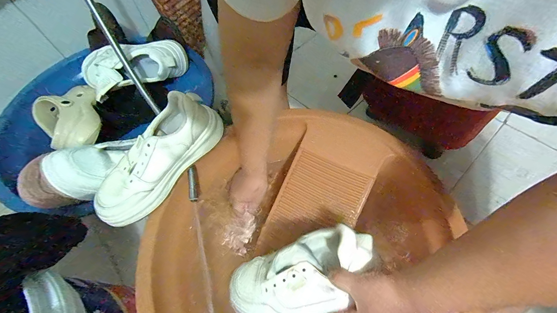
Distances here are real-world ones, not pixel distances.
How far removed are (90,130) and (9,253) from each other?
0.285m

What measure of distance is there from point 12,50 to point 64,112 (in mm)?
455

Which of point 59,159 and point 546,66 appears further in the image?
point 59,159

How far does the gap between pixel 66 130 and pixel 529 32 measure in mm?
667

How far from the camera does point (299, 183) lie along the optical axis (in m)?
0.475

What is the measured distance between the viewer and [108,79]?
20.35 inches

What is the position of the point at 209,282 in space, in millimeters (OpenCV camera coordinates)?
(-118, 215, 411)

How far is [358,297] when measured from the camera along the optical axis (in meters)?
0.313

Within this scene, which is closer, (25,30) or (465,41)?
(465,41)

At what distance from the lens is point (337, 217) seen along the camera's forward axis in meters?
0.441

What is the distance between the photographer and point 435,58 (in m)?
0.183

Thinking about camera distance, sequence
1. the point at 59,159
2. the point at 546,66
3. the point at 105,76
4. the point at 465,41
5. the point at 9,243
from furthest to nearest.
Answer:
the point at 105,76 → the point at 59,159 → the point at 9,243 → the point at 465,41 → the point at 546,66

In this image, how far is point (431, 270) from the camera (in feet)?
0.831

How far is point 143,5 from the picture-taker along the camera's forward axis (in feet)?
2.631

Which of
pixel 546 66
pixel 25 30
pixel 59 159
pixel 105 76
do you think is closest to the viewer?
pixel 546 66

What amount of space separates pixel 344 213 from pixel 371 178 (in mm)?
81

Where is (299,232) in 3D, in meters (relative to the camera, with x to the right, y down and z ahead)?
(0.039, 0.142, 0.447)

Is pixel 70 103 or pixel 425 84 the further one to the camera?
pixel 70 103

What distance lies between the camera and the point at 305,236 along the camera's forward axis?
379 mm

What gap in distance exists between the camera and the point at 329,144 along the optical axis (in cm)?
47.4

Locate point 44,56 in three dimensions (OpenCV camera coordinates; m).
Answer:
(-0.816, -0.350, 0.839)

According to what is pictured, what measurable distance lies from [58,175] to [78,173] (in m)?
0.024

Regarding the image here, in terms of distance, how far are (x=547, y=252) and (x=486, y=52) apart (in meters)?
0.164
